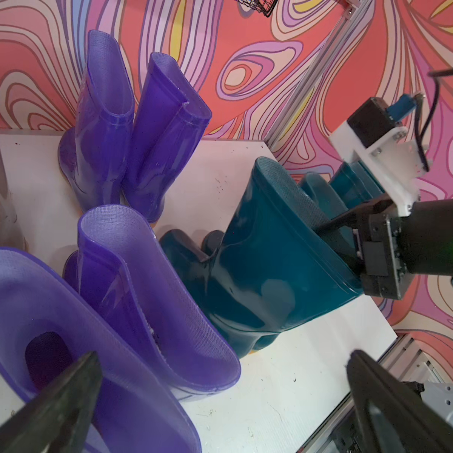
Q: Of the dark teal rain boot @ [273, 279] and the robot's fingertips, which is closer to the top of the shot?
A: the dark teal rain boot @ [273, 279]
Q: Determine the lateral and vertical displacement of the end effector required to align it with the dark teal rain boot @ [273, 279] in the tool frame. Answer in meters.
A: 0.055 m right, 0.088 m down
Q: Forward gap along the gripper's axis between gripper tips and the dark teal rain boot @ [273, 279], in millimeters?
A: approx. 158 mm
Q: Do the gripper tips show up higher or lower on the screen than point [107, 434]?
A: higher
